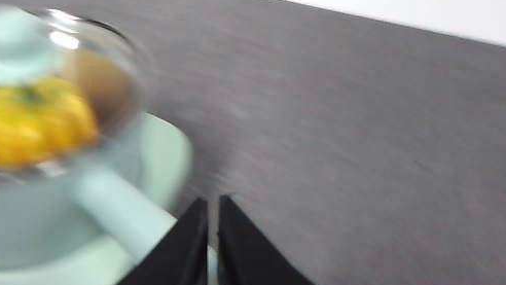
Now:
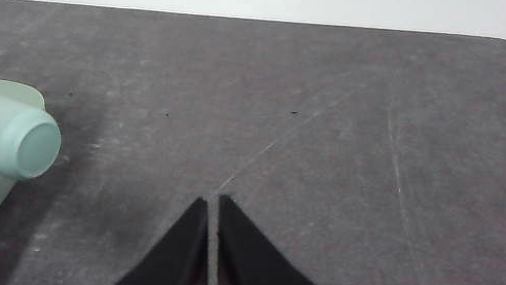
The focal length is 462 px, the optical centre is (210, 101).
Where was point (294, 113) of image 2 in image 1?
[417, 163]
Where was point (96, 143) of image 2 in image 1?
[221, 174]
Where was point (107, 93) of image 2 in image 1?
[235, 112]
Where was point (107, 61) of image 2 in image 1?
[236, 68]
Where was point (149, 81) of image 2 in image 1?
[274, 101]
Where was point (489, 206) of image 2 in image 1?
out of view
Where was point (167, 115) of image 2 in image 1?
[289, 149]
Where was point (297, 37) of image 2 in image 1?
[434, 53]
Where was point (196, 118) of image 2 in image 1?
[317, 157]
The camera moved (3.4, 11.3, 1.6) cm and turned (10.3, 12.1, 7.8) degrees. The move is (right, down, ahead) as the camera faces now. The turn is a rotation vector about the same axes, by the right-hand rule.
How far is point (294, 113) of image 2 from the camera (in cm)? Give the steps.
Same point in image 1: (417, 163)
Lens distortion: small
Corrected for the turn = (417, 163) rotated by (-10.3, -12.1, -7.8) degrees = (325, 221)
Parallax in y = 221 - 113 = 108 px
Pixels from centre = 221 - 101 = 120 px
Depth = (focal length * move down - pixels from centre * move ahead) / parallax = (462 * 11.3 - 120 * 1.6) / 108 = (5220.6 - 192) / 108 = 5028.6 / 108 = 46.6 cm
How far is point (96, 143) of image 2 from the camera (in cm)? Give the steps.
Same point in image 1: (221, 174)
Lens distortion: small
Corrected for the turn = (221, 174) rotated by (-10.3, -12.1, -7.8) degrees = (137, 269)
Parallax in y = 269 - 143 = 126 px
Pixels from centre = 269 - 101 = 168 px
Depth = (focal length * move down - pixels from centre * move ahead) / parallax = (462 * 11.3 - 168 * 1.6) / 126 = (5220.6 - 268.8) / 126 = 4951.8 / 126 = 39.3 cm
